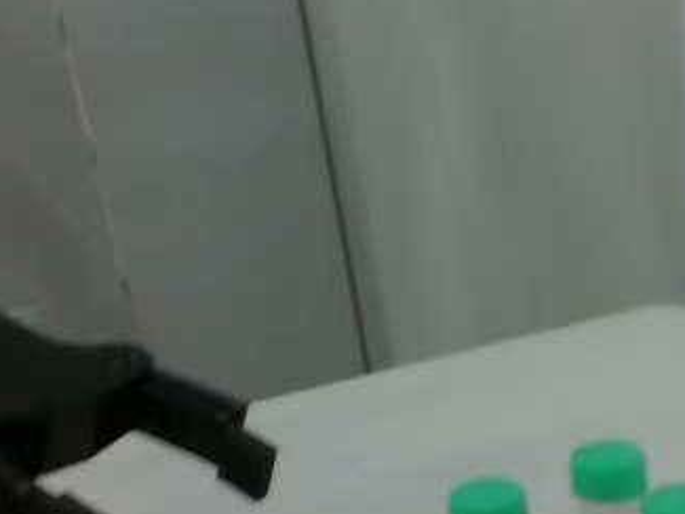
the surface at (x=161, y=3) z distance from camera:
185 centimeters
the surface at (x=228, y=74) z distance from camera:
187 centimeters
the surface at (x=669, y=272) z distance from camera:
95 centimeters
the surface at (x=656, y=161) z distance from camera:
94 centimeters
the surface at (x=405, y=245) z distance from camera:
159 centimeters
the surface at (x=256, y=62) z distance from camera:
186 centimeters
